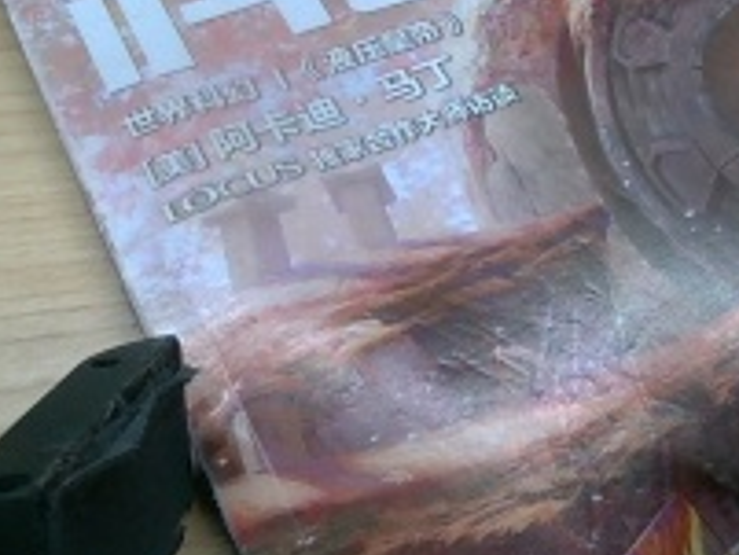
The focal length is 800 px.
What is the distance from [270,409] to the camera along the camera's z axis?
95mm

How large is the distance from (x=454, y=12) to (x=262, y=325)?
67 millimetres

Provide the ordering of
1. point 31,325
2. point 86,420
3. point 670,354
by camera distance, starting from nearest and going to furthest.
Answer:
point 86,420 → point 670,354 → point 31,325

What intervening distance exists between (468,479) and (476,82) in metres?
0.064

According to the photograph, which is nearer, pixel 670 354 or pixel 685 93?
pixel 670 354

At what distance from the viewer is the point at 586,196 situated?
0.115 m

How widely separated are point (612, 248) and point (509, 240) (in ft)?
0.047

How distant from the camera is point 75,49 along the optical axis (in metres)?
0.126

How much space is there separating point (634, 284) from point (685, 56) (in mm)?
50

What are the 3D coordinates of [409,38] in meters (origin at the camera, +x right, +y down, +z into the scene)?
(0.007, -0.038, 0.132)

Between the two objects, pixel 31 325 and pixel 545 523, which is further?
pixel 31 325

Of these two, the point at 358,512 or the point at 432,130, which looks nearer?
the point at 358,512

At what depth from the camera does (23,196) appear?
0.133 meters

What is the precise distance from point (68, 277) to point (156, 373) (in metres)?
0.052

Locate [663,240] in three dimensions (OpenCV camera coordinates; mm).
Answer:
(41, -5, 111)

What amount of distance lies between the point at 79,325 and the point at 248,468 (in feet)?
0.152

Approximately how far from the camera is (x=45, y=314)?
12.4 cm

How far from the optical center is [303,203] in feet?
0.362

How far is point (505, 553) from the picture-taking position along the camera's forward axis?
88mm

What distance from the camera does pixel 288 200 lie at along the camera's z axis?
111 mm

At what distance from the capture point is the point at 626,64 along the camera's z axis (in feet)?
0.434

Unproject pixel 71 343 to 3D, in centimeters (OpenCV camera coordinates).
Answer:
(-4.5, 1.0, 12.2)

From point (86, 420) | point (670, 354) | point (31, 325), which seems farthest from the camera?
point (31, 325)
